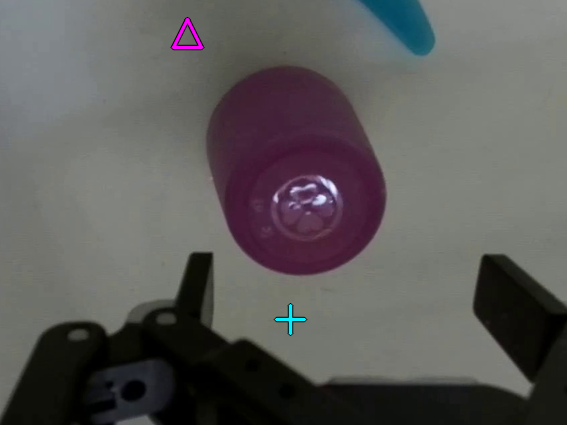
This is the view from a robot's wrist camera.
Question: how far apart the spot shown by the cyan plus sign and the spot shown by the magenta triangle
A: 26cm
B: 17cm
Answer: B

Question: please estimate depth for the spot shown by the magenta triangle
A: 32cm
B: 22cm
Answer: B

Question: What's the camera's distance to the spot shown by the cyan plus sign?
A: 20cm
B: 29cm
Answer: B

